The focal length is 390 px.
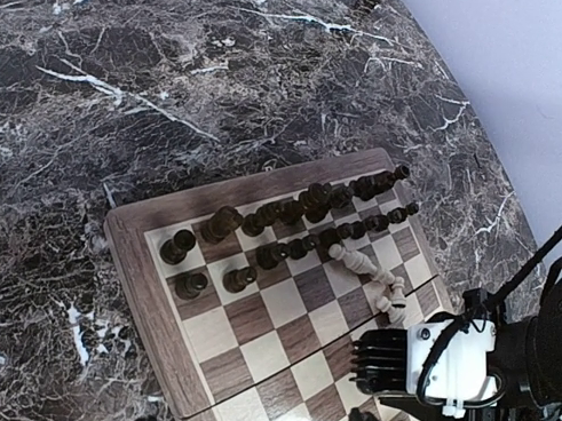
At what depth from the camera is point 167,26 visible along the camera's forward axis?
0.350 m

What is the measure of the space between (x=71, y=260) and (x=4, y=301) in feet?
0.181

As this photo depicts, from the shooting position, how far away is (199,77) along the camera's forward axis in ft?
1.137

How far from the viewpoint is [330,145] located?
399 millimetres

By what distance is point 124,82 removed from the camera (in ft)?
0.997

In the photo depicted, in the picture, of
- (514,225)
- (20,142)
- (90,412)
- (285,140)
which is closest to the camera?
(90,412)

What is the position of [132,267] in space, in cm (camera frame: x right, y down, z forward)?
(-9.3, 3.5, 23.3)

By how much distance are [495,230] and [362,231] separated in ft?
1.056

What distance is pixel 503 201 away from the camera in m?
0.573

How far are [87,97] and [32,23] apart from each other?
102mm

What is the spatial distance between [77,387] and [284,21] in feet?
1.436

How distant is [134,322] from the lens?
24.5 cm

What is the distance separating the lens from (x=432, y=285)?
14.54 inches

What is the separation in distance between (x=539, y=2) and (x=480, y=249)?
468mm

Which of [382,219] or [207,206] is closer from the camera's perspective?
[207,206]

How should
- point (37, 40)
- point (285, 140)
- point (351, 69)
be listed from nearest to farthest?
point (37, 40)
point (285, 140)
point (351, 69)

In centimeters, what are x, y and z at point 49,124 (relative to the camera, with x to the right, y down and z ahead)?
(-17.4, -6.8, 25.9)

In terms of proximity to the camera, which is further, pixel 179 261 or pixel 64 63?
pixel 64 63

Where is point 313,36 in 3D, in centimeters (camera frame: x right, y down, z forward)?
(4.3, -21.8, 46.1)

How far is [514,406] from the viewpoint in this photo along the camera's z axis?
19.7cm

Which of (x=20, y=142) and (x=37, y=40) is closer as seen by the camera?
(x=20, y=142)

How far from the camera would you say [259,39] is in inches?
16.06

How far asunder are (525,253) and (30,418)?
68.2 centimetres
